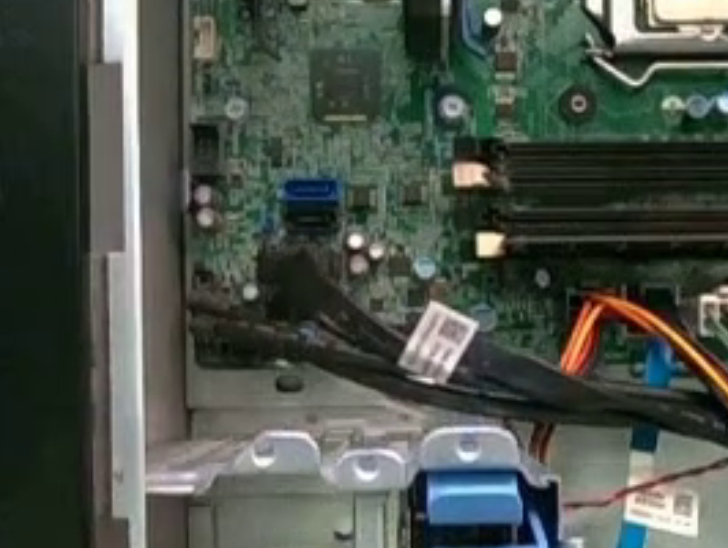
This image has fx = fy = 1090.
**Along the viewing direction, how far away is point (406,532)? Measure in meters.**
0.195 meters

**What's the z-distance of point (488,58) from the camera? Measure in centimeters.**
33.9 centimeters

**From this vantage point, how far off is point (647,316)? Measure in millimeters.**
291 millimeters

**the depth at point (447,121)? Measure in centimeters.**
33.7 centimeters

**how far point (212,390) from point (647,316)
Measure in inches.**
5.3 inches

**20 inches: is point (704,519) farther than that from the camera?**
no

